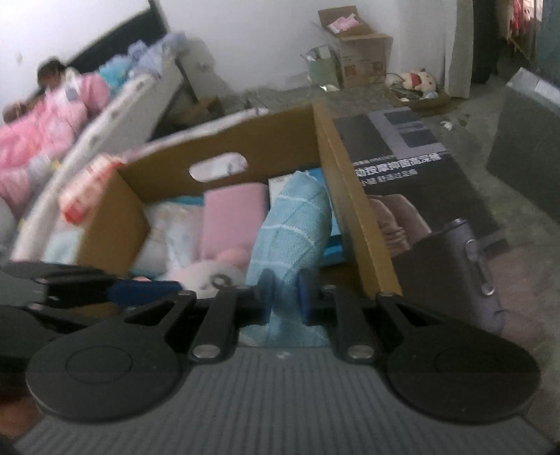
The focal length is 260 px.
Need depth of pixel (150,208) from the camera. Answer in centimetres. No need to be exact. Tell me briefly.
The z-distance from the camera to pixel (150,208) is 33 centimetres.
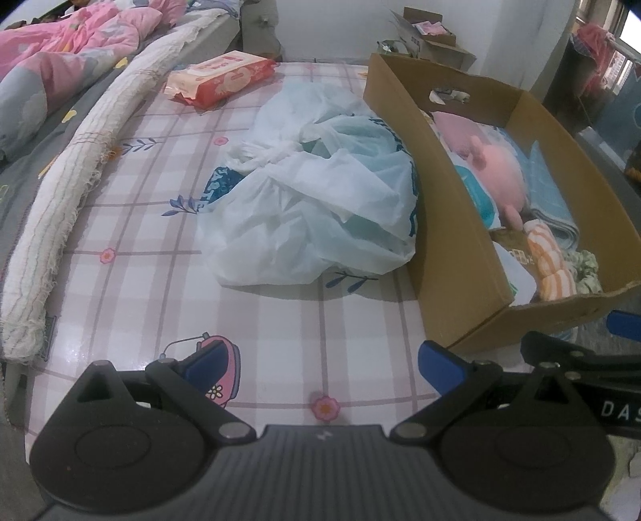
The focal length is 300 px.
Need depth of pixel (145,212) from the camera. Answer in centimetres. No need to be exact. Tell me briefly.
The z-distance from the camera to pixel (145,212) is 31 centimetres.
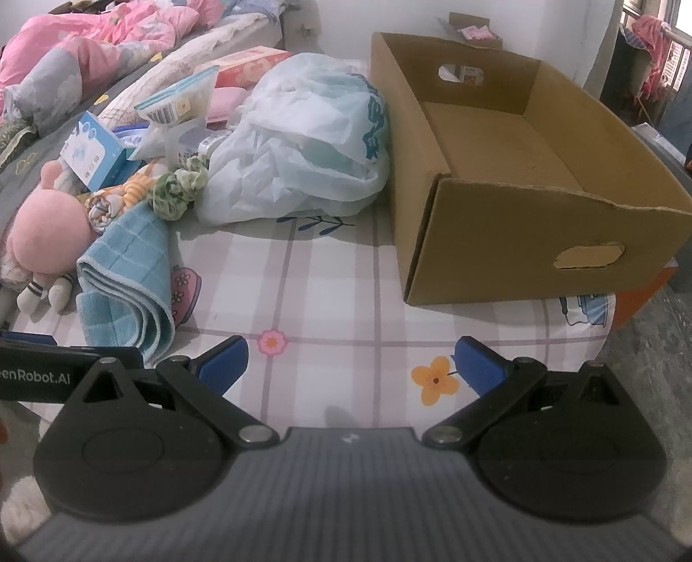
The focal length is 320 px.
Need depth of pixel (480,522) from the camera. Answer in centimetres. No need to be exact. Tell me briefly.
The z-distance from the camera to pixel (480,522) is 3 centimetres.
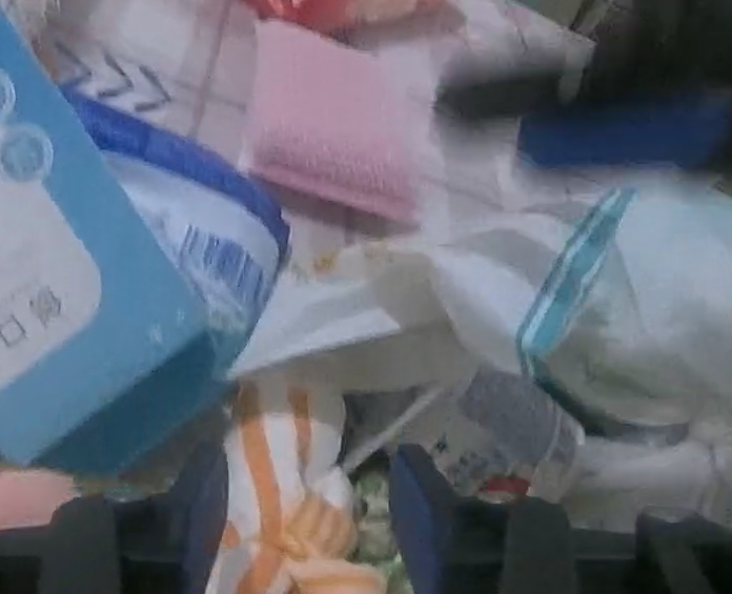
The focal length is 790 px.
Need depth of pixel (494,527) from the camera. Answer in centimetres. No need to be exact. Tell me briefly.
The z-distance from the camera to pixel (494,527) is 10 centimetres.
